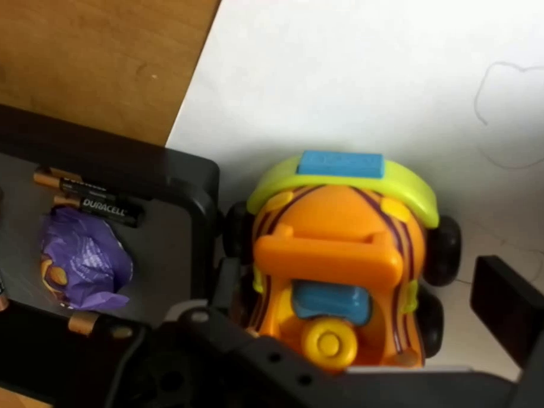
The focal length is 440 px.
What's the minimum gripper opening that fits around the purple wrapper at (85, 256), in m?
0.043

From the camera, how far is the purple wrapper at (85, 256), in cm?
22.0

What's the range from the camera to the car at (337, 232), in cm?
14.5

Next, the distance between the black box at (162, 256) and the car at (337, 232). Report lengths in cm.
12.5

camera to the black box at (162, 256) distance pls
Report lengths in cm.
23.7

